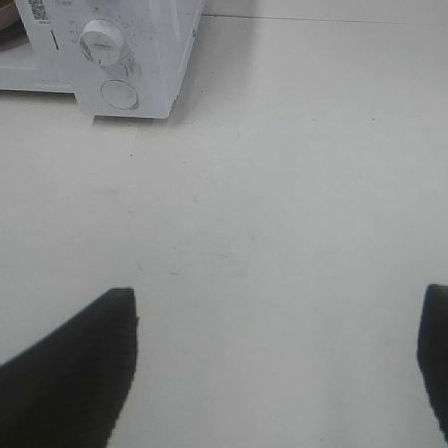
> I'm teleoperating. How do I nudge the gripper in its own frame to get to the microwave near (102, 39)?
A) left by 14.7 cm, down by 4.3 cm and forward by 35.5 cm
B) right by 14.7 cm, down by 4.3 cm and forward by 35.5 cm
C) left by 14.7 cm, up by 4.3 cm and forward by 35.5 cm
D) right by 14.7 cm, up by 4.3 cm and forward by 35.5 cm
C) left by 14.7 cm, up by 4.3 cm and forward by 35.5 cm
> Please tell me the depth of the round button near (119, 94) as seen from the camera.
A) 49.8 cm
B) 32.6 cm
A) 49.8 cm
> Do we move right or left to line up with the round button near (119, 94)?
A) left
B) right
A) left
